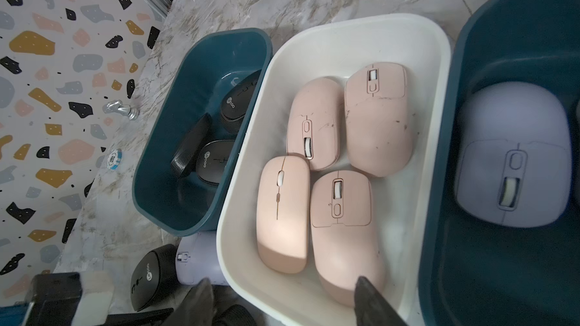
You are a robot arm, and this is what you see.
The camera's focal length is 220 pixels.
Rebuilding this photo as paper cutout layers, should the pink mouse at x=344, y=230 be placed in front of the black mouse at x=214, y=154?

Yes

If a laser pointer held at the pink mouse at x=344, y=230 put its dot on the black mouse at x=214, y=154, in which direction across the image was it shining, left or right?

Left

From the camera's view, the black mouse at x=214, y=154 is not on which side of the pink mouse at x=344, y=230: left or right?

Right

